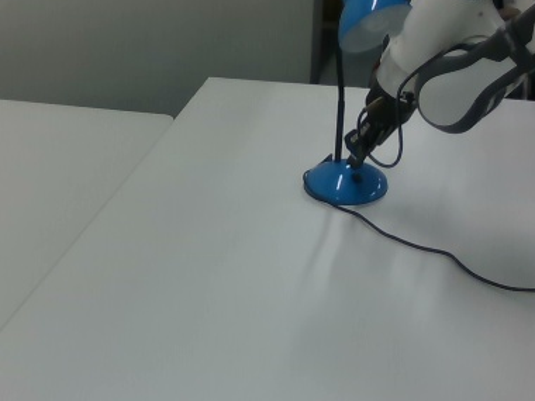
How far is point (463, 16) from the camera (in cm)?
112.4
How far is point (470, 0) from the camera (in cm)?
111.1
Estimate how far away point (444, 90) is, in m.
1.093
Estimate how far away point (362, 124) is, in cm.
132.0
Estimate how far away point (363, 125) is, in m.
1.322
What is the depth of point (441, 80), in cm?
109.3
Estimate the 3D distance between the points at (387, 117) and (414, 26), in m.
0.155
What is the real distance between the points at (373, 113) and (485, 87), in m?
0.246
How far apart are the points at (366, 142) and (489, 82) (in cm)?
31.3
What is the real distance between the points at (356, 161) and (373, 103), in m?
0.134
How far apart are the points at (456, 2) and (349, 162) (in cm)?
34.6
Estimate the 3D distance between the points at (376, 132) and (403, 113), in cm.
6.5
